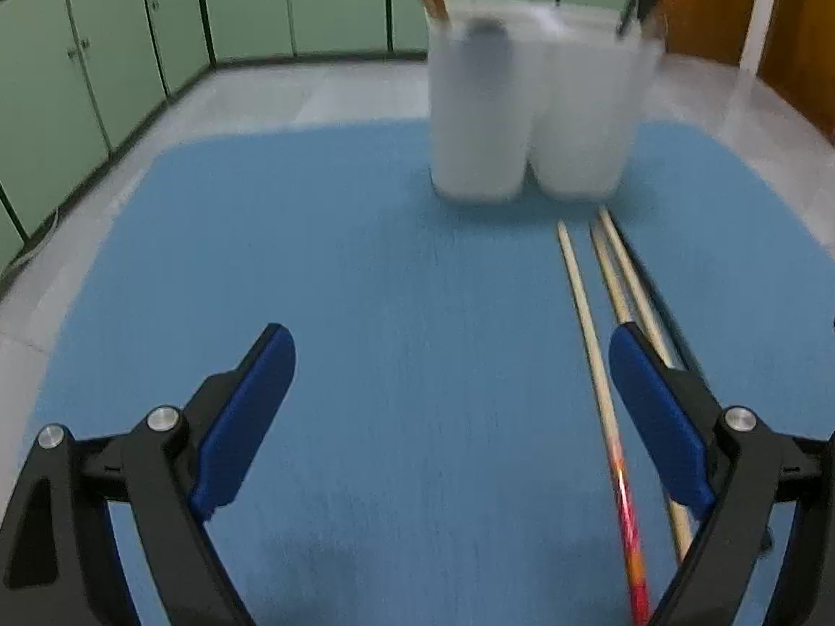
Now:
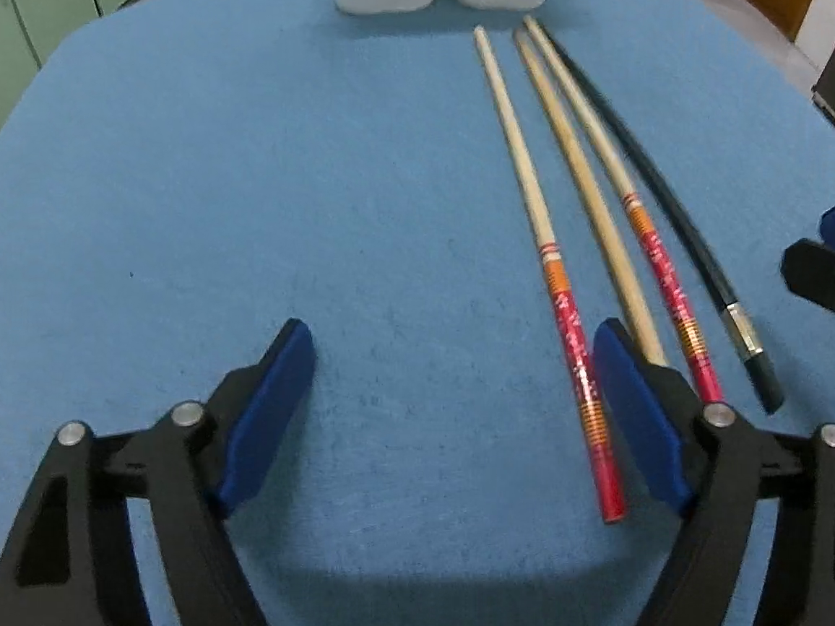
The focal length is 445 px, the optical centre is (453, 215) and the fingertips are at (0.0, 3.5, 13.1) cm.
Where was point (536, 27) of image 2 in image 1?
[609, 221]
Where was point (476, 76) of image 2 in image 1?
[560, 283]
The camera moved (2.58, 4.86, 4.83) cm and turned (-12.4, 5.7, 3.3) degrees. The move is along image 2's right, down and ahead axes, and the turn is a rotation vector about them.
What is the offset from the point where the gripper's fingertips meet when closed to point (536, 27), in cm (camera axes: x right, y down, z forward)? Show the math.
Match in image 1: (609, 221)
Lens distortion: too large to triangulate
Depth: about 24.1 cm
Right of the camera: about 4.9 cm
Down from the camera: about -11.0 cm
Offset = (right, down, depth) - fingertips = (4.9, -11.0, 24.1) - (0.0, 3.5, 13.1) = (4.9, -14.5, 11.0) cm
Is that point where the fingertips would close? no
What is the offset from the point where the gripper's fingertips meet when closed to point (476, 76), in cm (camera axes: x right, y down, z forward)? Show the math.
Match in image 1: (560, 283)
Lens distortion: small
Corrected for the turn = (560, 283) rotated by (12.4, -5.7, -3.3) degrees = (514, 181)
Shift in y = 181 - 76 = 105 px
Pixels from centre = 181 - 215 = -34 px
Depth = (focal length * move down - pixels from centre * move ahead) / shift = (445 * 4.86 - (-34) * 4.83) / 105 = (2162.7 - (-164.22)) / 105 = 2326.92 / 105 = 22.2 cm
Right of the camera: about 1.2 cm
Down from the camera: about -7.2 cm
Offset = (right, down, depth) - fingertips = (1.2, -7.2, 22.2) - (0.0, 3.5, 13.1) = (1.2, -10.7, 9.1) cm
Is that point where the fingertips would close? no
